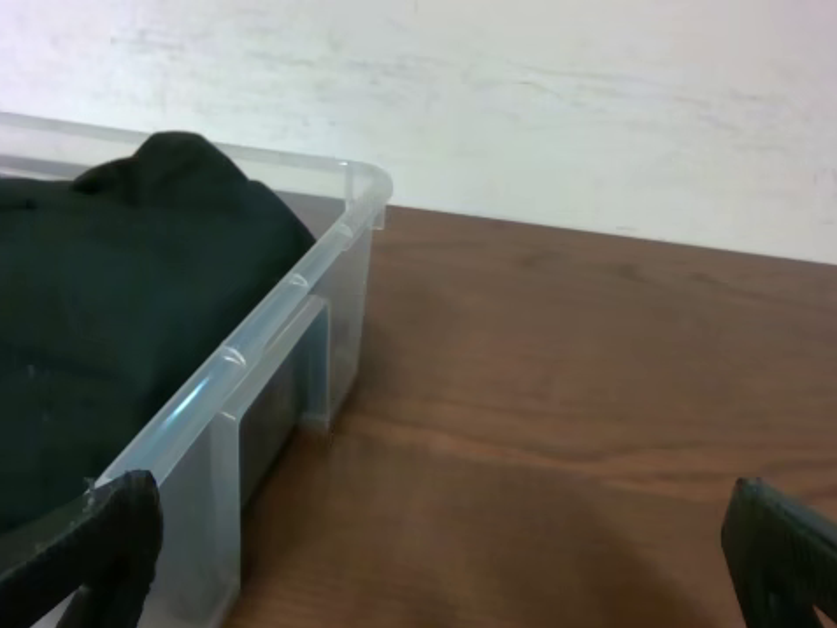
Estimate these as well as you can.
Is the black garment at (74, 286) within a radius of 90 mm around the gripper fingertips? Return a boolean.
false

How far off are the gripper fingertips from the container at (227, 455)?
132 mm

